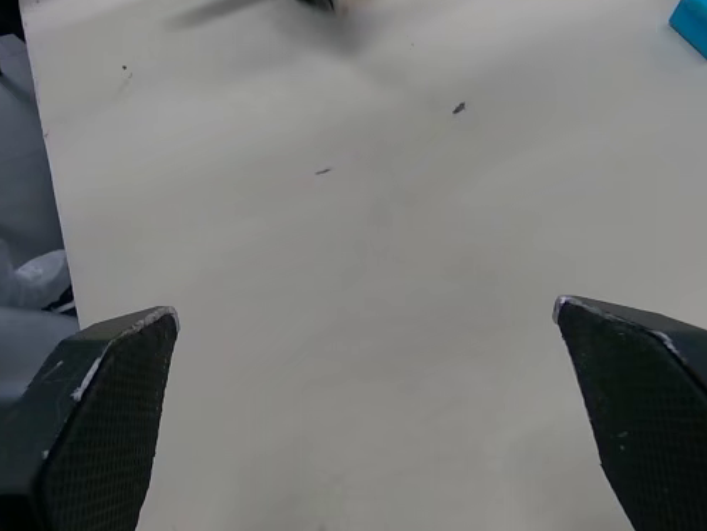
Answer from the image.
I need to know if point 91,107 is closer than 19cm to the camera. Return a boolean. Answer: false
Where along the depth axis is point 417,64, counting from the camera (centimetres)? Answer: 24.9cm
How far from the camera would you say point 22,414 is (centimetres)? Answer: 6.0cm
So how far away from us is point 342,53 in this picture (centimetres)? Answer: 25.8cm
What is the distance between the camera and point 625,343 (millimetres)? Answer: 84mm
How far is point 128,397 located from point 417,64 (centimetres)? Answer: 21.2cm
